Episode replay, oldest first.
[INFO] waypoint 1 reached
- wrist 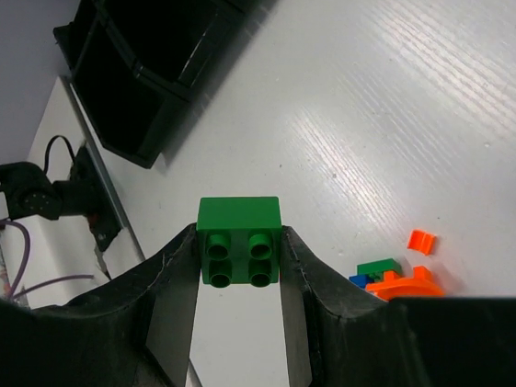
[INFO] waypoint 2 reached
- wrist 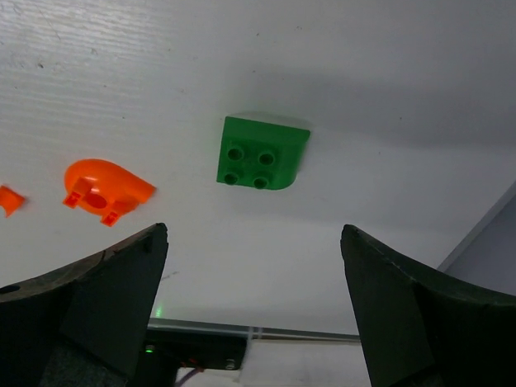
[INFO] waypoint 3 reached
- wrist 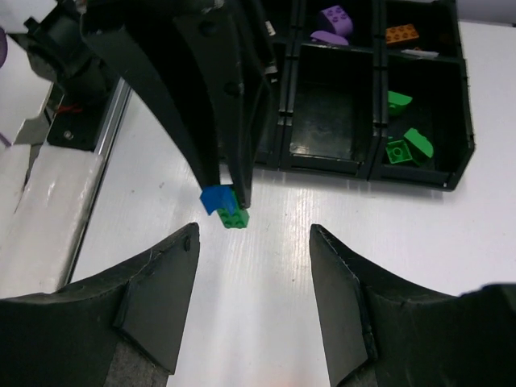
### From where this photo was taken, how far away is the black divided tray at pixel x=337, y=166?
42.4 cm

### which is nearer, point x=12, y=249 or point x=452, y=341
point x=452, y=341

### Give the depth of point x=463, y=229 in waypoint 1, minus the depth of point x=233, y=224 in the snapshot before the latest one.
3.7 cm

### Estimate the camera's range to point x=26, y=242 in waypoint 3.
40.9 cm

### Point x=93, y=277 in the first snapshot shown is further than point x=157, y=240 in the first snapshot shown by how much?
14.9 cm

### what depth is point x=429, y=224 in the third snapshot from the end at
28.5 cm

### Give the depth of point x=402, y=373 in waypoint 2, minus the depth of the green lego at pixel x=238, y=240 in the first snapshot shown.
-5.6 cm

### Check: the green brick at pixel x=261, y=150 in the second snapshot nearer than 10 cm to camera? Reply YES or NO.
NO

